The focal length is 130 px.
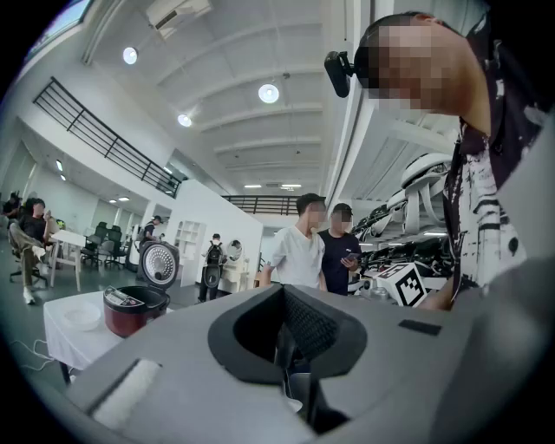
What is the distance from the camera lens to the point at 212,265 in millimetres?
2813

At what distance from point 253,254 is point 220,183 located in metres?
5.936

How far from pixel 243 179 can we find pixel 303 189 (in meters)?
4.138

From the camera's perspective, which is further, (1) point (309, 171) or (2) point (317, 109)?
(1) point (309, 171)

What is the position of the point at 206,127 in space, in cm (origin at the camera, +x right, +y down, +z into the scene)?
(-327.4, -422.9, 476.4)

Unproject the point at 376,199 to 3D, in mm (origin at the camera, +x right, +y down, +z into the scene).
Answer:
(2142, -464, 2474)

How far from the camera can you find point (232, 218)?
3.763 meters

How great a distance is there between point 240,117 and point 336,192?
16.181 ft

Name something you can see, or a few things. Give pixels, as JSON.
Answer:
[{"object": "cooker", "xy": [130, 308]}]

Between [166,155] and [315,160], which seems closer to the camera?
[166,155]

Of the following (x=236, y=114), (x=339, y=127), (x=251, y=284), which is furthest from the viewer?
(x=236, y=114)

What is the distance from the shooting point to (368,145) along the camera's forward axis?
3.482ft

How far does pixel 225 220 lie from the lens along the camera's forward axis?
377.5cm

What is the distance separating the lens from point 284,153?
6.110 meters

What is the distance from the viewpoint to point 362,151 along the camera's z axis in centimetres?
115.7

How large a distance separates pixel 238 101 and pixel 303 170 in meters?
4.606

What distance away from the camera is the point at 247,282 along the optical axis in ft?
10.284

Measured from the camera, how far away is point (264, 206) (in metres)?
5.618
